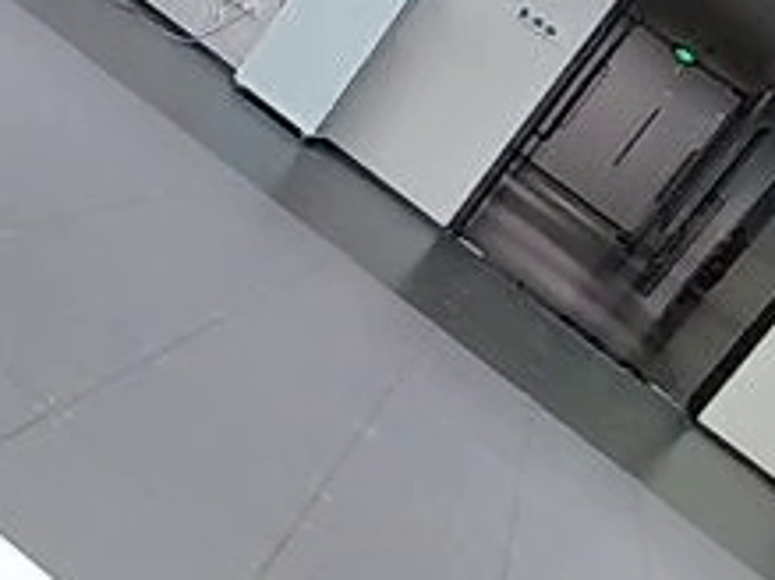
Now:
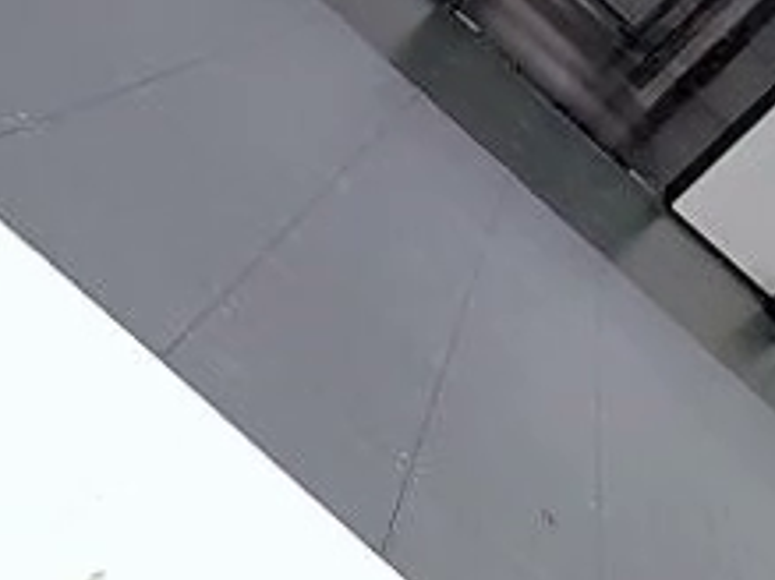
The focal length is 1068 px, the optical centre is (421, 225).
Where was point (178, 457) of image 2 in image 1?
out of view
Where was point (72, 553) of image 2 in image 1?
out of view
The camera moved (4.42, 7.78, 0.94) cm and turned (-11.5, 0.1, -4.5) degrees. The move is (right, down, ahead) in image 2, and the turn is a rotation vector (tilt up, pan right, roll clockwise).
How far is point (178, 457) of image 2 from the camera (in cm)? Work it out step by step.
Same point in image 1: out of view, so can't triangulate
Depth ≈ 42.0 cm
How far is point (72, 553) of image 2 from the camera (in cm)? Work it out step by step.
Same point in image 1: out of view, so can't triangulate
Depth ≈ 35.2 cm
